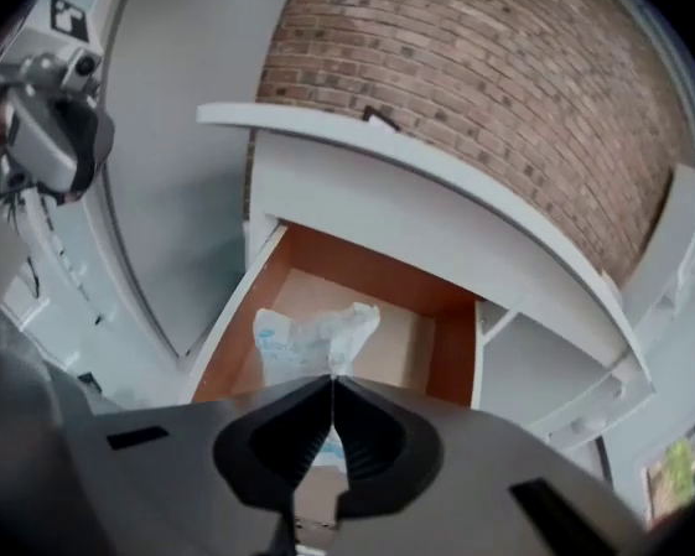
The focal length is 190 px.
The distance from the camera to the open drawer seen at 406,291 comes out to 28.7 cm.
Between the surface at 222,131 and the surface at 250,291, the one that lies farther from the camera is the surface at 222,131.
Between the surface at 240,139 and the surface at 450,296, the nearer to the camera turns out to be the surface at 450,296.
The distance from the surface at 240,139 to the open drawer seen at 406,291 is 67.9 cm.
